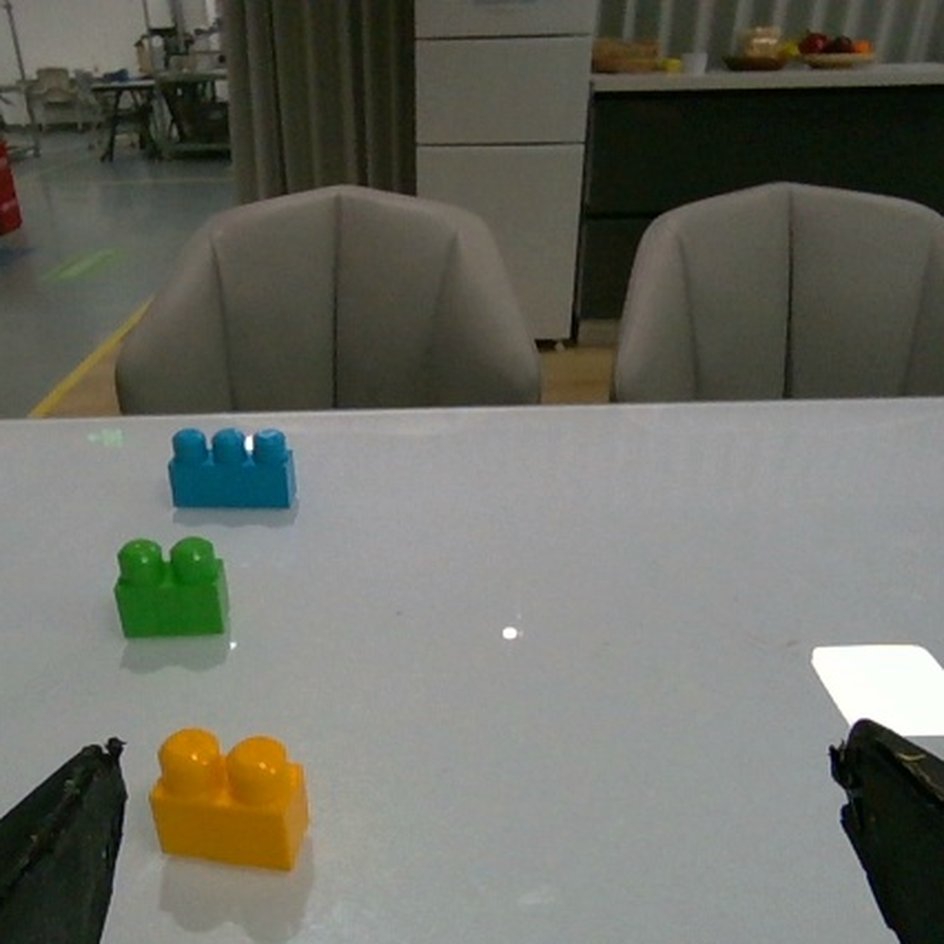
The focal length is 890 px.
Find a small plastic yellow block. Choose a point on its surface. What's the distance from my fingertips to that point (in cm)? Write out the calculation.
Where the fingertips would meet: at (456, 732), depth ~ 10.2 cm
Small plastic yellow block: at (238, 807), depth ~ 38.4 cm
Ahead = object depth - fingertip depth = 38.4 - 10.2 = 28.2 cm
Right of the fingertips ~ -7.0 cm
Down from the fingertips ~ 9.2 cm
Total distance = sqrt(ahead**2 + right**2 + down**2) = sqrt(28.2**2 + (-7.0)**2 + 9.2**2) = 30.5 cm
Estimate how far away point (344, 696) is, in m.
0.508
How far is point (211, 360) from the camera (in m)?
1.044
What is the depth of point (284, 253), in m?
1.038
